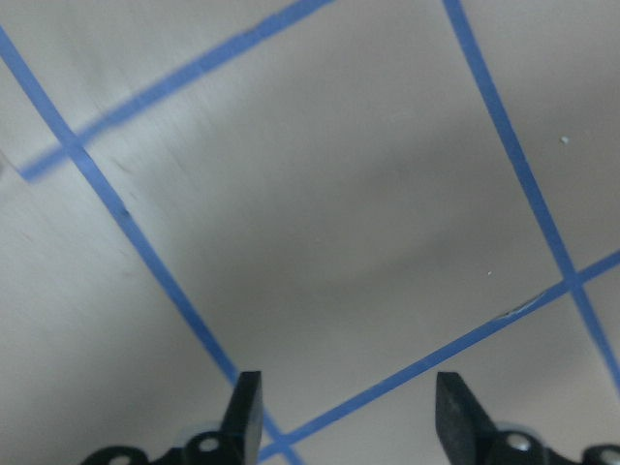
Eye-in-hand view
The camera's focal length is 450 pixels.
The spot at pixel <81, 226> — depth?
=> About 0.316 metres
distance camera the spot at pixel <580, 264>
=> About 0.328 metres
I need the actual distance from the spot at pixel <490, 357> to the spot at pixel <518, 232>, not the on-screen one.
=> About 0.098 metres
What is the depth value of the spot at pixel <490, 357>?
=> About 0.340 metres
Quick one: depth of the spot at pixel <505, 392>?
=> About 0.344 metres
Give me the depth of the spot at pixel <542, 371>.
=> About 0.342 metres
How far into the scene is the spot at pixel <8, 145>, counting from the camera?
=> About 0.305 metres
